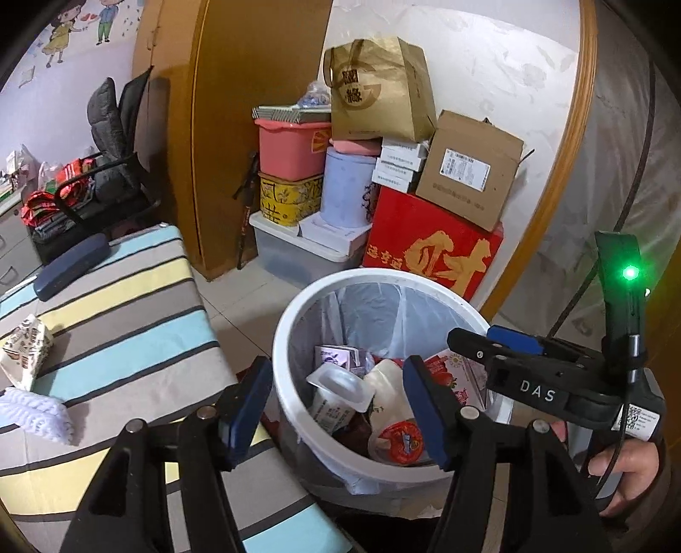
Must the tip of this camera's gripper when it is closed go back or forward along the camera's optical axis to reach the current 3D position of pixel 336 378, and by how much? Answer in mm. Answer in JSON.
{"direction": "forward", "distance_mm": 122}

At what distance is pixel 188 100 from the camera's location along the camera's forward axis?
1.649ft

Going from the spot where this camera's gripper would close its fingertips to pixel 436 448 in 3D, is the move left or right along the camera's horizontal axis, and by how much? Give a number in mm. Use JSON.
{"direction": "right", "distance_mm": 32}

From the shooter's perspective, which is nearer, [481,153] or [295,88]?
[481,153]

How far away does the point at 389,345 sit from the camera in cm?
36.8

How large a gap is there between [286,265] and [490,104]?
922 mm

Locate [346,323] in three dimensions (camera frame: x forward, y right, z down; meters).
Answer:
(0.341, 0.013, 0.038)

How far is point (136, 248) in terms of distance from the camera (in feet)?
0.970

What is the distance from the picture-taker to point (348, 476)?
0.162 m

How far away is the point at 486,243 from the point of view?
2.085ft

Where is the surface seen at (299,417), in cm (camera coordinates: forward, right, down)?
(17.0, -2.6, 8.7)

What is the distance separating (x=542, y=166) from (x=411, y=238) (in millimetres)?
503

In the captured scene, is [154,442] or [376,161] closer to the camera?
[154,442]

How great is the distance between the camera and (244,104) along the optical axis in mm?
643

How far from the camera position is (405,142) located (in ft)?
1.963

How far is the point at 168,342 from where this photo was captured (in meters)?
0.205

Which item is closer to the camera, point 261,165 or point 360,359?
point 360,359

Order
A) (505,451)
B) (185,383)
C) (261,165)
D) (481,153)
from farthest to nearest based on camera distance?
(261,165)
(481,153)
(185,383)
(505,451)

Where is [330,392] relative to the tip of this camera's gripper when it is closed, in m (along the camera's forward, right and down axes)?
(0.090, -0.005, 0.052)

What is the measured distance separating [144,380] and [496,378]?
0.846 ft

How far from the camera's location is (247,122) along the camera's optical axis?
2.290 feet

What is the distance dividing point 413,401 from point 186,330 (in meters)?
0.212

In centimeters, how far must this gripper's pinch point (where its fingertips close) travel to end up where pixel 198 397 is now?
12.6

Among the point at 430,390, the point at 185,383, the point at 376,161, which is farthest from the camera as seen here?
the point at 376,161

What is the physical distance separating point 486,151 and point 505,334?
20.95 inches

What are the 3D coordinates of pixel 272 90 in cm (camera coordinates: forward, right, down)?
(68.0, -22.0, -69.9)

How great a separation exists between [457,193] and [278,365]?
2.044 feet
